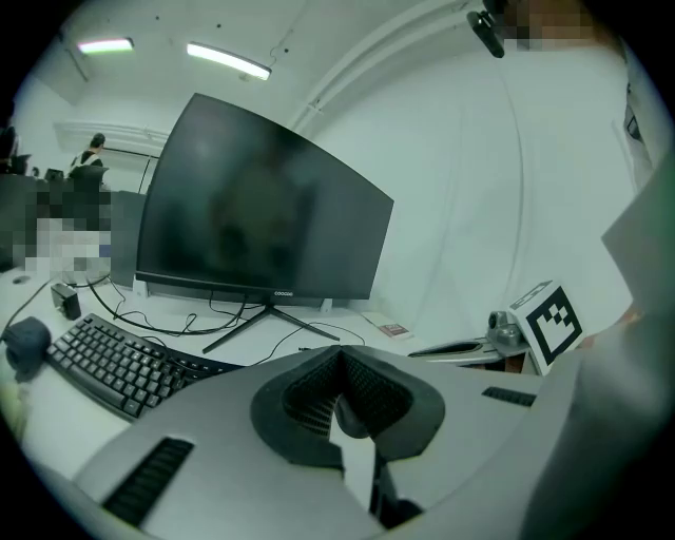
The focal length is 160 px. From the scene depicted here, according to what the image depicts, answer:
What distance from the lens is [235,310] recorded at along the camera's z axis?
384 millimetres

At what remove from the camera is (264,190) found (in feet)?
0.892

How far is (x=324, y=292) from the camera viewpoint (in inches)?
16.64

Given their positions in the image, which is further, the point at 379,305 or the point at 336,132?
the point at 336,132

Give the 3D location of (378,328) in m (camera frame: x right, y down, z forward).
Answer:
(0.148, 0.226, 0.578)

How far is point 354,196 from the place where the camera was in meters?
0.406

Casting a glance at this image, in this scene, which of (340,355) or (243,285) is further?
(243,285)

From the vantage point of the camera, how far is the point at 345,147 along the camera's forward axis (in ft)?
4.529

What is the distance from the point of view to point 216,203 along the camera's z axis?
0.747 ft

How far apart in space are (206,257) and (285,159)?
0.801 ft

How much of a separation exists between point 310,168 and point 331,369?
36.8 cm

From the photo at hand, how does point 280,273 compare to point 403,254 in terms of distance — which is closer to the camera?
point 280,273

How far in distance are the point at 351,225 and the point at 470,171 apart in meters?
0.625

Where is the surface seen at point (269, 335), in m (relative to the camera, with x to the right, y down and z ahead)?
(-0.165, 0.158, 0.344)

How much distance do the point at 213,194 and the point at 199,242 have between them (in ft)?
0.285

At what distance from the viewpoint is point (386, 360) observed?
0.263 ft

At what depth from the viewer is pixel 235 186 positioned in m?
0.239
